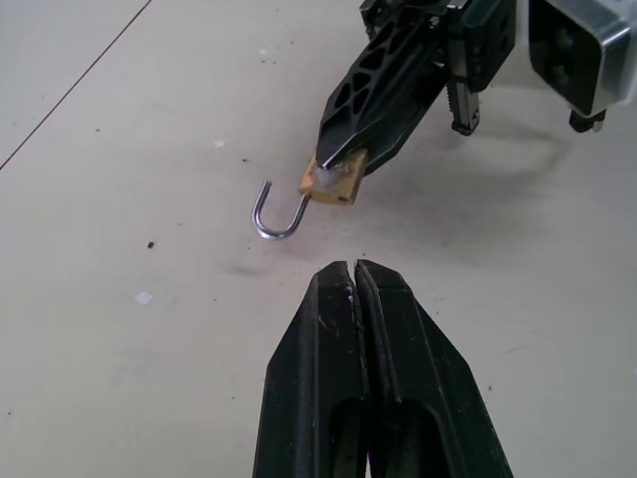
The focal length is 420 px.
padlock visible? True or false?
Answer: true
